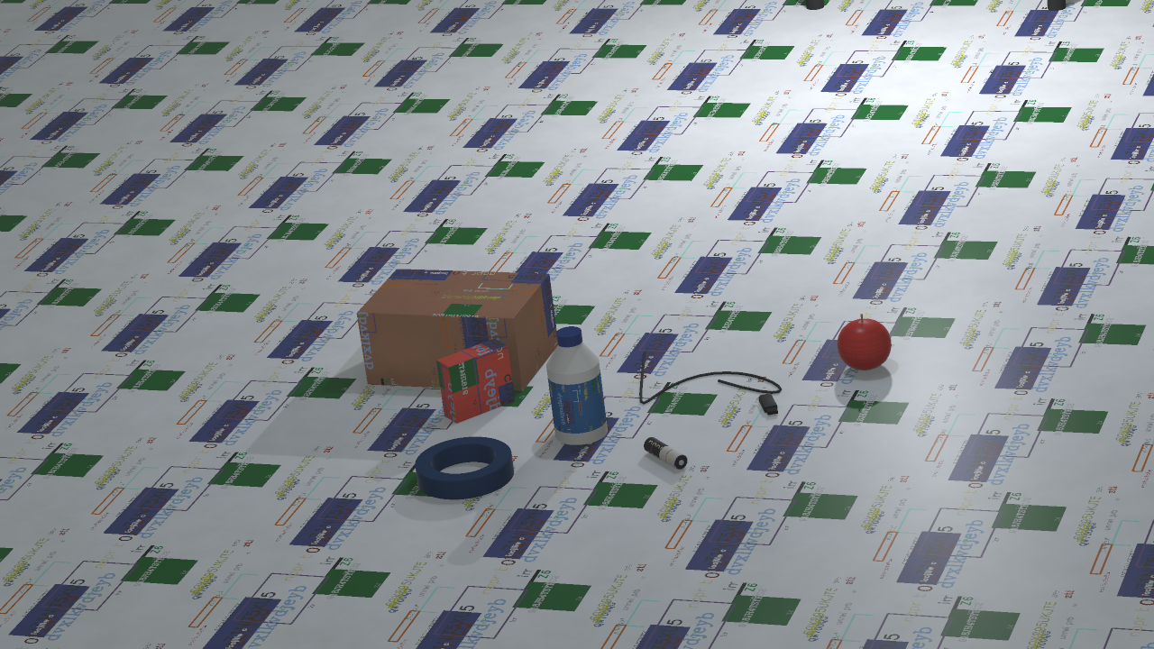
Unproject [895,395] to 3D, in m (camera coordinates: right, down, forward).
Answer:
(0.376, 0.083, 4.056)

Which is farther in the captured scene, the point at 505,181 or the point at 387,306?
the point at 505,181

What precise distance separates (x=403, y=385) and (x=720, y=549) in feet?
2.070

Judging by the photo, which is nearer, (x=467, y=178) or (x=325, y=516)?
(x=325, y=516)

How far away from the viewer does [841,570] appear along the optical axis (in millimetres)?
3682

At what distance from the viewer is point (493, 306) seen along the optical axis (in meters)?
4.182

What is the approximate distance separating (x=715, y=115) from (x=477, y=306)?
2.893 ft

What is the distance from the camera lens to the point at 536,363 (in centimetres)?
422.6

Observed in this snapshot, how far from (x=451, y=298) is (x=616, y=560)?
576 millimetres

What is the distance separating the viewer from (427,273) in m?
4.301

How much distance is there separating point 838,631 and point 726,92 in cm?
162.2

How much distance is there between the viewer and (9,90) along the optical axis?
17.791ft

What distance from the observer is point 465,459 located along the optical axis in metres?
4.023

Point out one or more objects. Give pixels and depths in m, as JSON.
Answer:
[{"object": "battery", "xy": [665, 453], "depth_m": 3.951}]

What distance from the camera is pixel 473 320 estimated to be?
4164mm

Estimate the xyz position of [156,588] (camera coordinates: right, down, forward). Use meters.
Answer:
(-0.468, 0.293, 3.827)

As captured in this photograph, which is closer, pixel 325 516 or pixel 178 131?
pixel 325 516

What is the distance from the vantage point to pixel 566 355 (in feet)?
13.125
